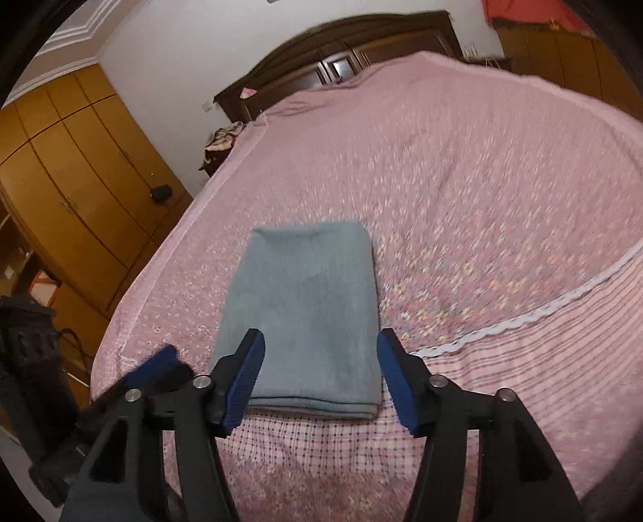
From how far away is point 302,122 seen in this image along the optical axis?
1.050 metres

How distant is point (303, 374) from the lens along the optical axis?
17.1 cm

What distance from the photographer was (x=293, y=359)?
0.609 feet

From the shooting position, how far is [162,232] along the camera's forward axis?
218.4cm

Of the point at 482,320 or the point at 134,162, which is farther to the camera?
the point at 134,162

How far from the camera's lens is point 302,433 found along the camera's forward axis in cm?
16.7

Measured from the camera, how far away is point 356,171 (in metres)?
0.439

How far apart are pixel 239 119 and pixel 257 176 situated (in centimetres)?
174.2

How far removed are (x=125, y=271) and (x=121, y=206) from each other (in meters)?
0.640

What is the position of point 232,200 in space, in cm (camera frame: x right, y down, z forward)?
(-25.9, -20.4, 66.8)

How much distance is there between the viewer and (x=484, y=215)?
0.767 feet

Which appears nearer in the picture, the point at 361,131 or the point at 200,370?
the point at 200,370

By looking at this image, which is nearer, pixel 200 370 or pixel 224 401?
pixel 224 401

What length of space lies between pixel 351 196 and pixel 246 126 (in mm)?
1802

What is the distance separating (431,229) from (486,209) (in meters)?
0.076

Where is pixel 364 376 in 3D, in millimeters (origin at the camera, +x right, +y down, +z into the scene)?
(29, 73, 159)

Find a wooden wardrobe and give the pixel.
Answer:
(80,193)

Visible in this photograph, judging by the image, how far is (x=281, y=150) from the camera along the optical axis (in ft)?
2.676
